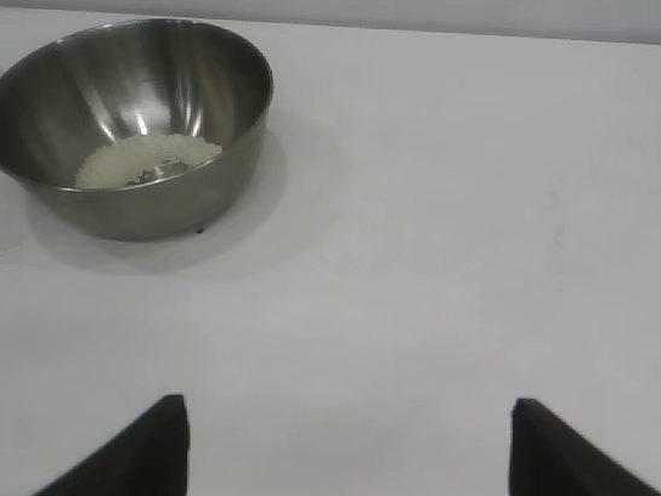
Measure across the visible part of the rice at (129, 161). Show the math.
True span ≈ 10.5 cm
Edge pixels: (78, 173), (214, 143)
Apparent span = √((214 - 78)² + (173 - 143)²) = 139 px
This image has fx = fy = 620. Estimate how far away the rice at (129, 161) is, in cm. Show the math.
Distance from the camera = focal length · true span / apparent span = 620 · 10.5 / 139 = 46.8 cm
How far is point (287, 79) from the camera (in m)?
0.58
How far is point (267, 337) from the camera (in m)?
0.39
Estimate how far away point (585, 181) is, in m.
0.49
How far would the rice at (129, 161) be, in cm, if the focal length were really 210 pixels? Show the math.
Distance from the camera = focal length · true span / apparent span = 210 · 10.5 / 139 = 15.9 cm
